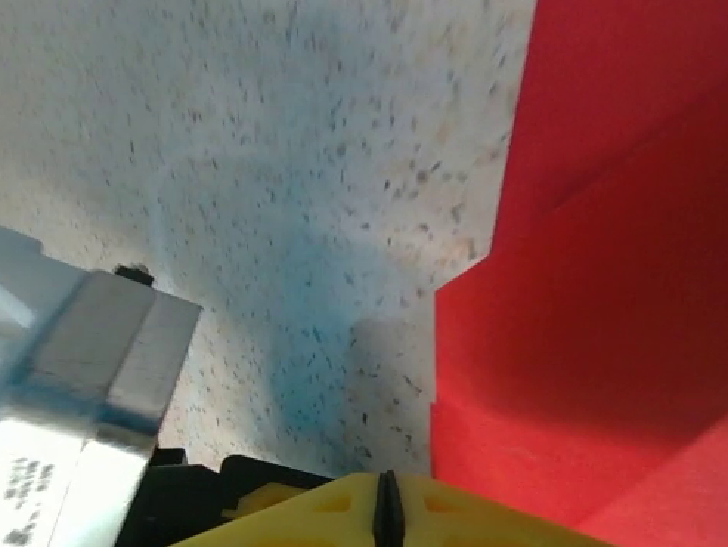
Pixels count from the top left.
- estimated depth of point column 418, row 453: 15.6 centimeters
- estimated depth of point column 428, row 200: 13.4 centimeters
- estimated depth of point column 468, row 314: 13.1 centimeters
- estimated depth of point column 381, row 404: 16.3 centimeters
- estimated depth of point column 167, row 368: 9.8 centimeters
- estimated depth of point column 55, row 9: 28.9 centimeters
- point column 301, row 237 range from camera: 17.5 centimeters
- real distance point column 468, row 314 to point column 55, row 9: 27.4 centimeters
